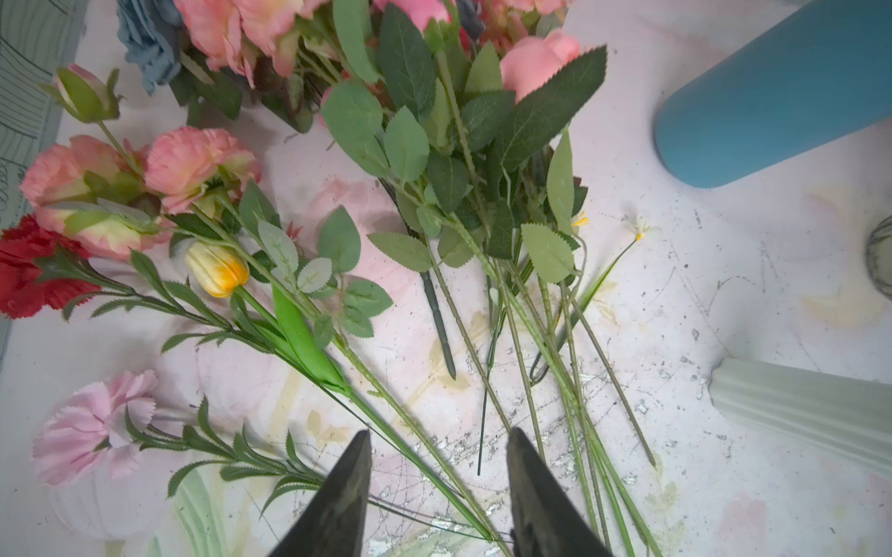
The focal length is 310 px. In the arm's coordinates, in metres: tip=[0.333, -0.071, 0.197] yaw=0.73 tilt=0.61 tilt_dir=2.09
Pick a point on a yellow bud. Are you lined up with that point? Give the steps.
Yellow bud: pixel (218, 268)
Going straight down, the gripper lands at: (410, 359)
Offset right in the picture ≈ -0.142 m
Offset up in the picture ≈ 0.069 m
Picture right, in the arm's axes = (cos(yaw), sin(yaw)) = (cos(0.73), sin(0.73)) = (0.745, 0.667)
Picture up, in the arm's axes = (-sin(yaw), cos(yaw)) = (-0.667, 0.745)
Move = offset right × picture right + offset up × picture up = -0.142 × (0.745, 0.667) + 0.069 × (-0.667, 0.745) = (-0.152, -0.043) m
Target = tip + move = (0.333, -0.071) + (-0.152, -0.043) = (0.181, -0.114) m
Length of the move = √((-0.152)² + (-0.043)²) = 0.158 m
Lined up (within 0.02 m)? 0.158 ≥ 0.02, so no
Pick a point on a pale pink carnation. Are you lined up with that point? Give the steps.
Pale pink carnation: pixel (187, 153)
Going straight down, the gripper lands at: (410, 359)
Offset right in the picture ≈ -0.148 m
Offset up in the picture ≈ 0.135 m
Picture right, in the arm's axes = (cos(yaw), sin(yaw)) = (cos(0.73), sin(0.73)) = (0.745, 0.667)
Picture up, in the arm's axes = (-sin(yaw), cos(yaw)) = (-0.667, 0.745)
Move = offset right × picture right + offset up × picture up = -0.148 × (0.745, 0.667) + 0.135 × (-0.667, 0.745) = (-0.200, 0.002) m
Target = tip + move = (0.333, -0.071) + (-0.200, 0.002) = (0.133, -0.069) m
Length of the move = √((-0.200)² + 0.002²) = 0.200 m
Lined up (within 0.02 m)? 0.200 ≥ 0.02, so no
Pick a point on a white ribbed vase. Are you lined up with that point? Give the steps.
White ribbed vase: pixel (778, 403)
Going straight down, the gripper lands at: (410, 359)
Offset right in the picture ≈ 0.293 m
Offset up in the picture ≈ -0.030 m
Picture right, in the arm's axes = (cos(yaw), sin(yaw)) = (cos(0.73), sin(0.73)) = (0.745, 0.667)
Picture up, in the arm's axes = (-sin(yaw), cos(yaw)) = (-0.667, 0.745)
Move = offset right × picture right + offset up × picture up = 0.293 × (0.745, 0.667) + (-0.030) × (-0.667, 0.745) = (0.238, 0.173) m
Target = tip + move = (0.333, -0.071) + (0.238, 0.173) = (0.571, 0.102) m
Length of the move = √(0.238² + 0.173²) = 0.294 m
Lined up (within 0.02 m)? 0.294 ≥ 0.02, so no
